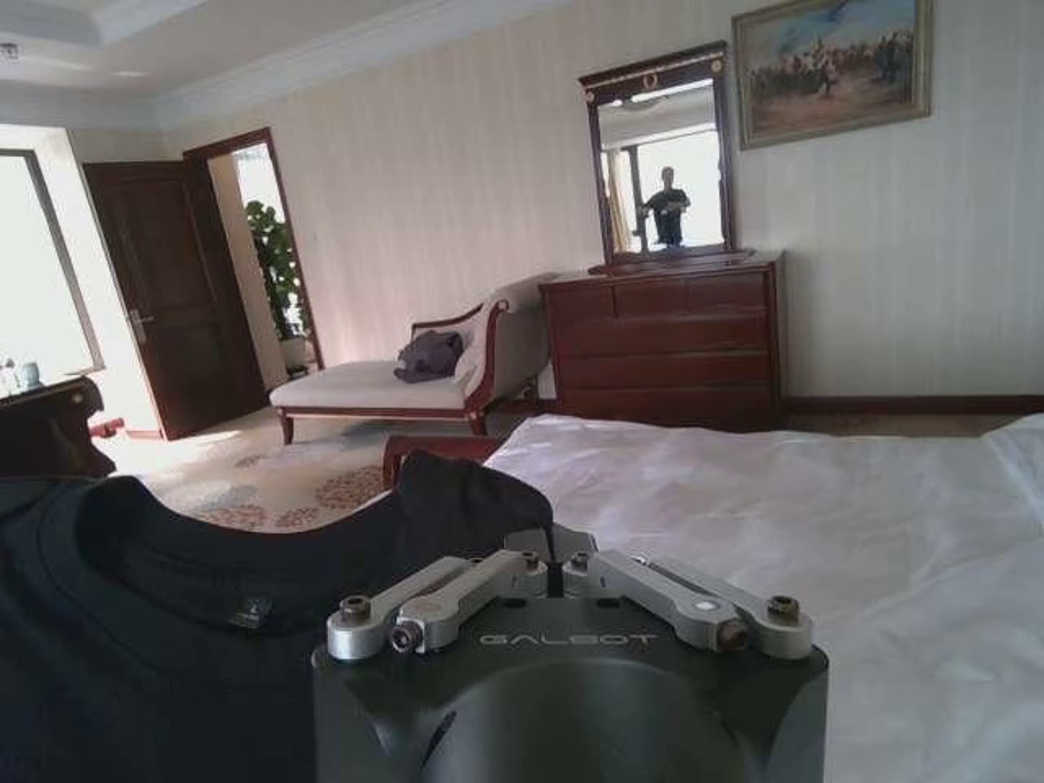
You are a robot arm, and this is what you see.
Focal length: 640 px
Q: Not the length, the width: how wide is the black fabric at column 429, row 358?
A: roughly 1.2 feet
